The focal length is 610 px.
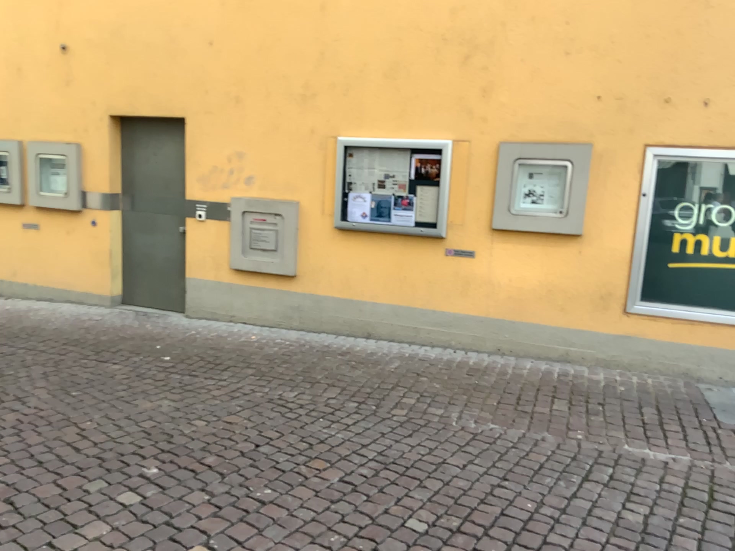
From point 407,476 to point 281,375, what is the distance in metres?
1.93

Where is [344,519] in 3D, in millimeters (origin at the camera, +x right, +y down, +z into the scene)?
(-74, 1057, 2625)

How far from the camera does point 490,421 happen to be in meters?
3.85

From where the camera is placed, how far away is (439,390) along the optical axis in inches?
175

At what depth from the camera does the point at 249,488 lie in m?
2.85

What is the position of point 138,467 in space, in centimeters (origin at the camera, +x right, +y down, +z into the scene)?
(-110, 94, 298)

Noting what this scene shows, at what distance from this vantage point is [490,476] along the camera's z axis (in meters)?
3.10

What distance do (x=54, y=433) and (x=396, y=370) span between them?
2567 millimetres

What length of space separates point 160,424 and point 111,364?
5.19 ft

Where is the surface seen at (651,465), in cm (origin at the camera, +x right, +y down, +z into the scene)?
(159, 103, 331)

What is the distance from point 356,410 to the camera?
3.99 meters

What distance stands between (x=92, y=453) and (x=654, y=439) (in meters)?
3.20

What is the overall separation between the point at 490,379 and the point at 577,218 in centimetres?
150

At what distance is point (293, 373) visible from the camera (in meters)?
4.87

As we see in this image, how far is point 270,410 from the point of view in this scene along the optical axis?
3.93m

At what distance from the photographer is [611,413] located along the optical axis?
13.2ft

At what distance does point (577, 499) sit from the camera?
290cm
